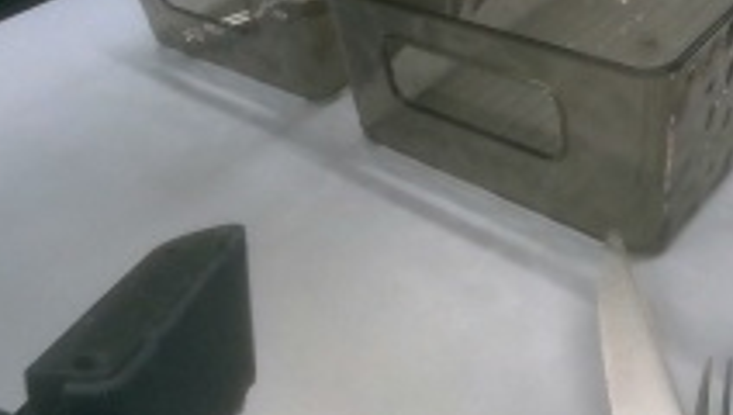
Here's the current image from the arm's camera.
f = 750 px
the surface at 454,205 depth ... 29.9 cm
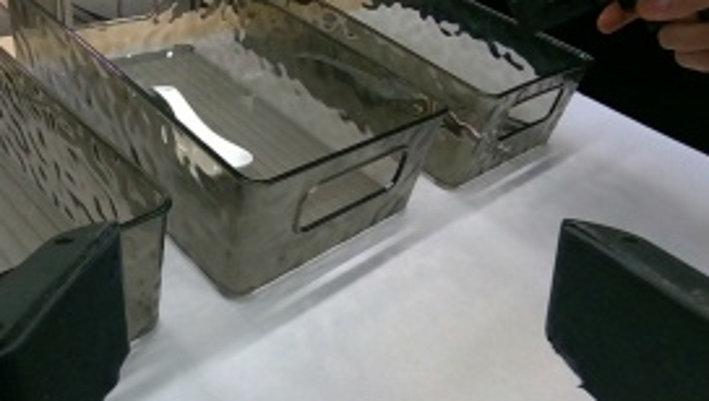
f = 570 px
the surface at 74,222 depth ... 28.8 cm
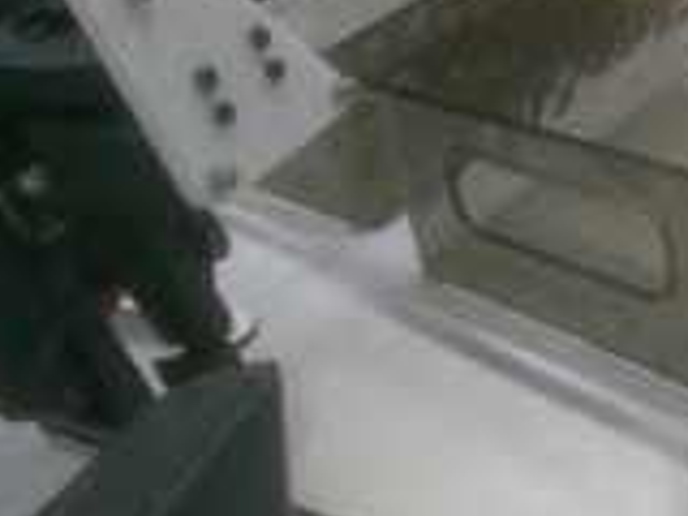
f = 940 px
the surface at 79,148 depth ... 19.6 cm
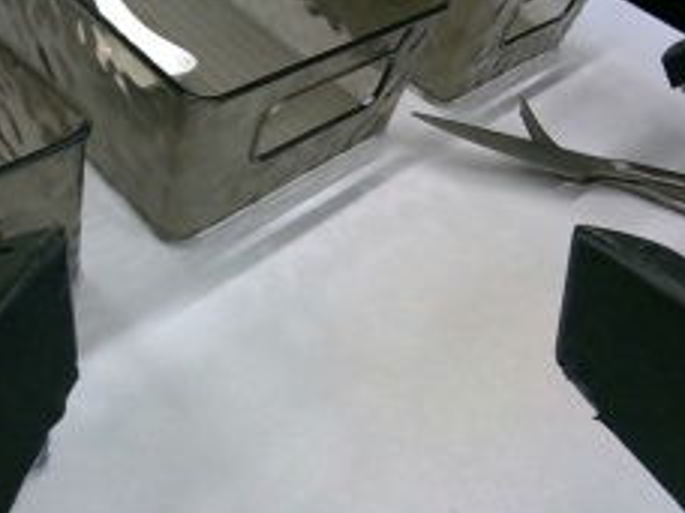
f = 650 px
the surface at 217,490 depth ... 20.8 cm
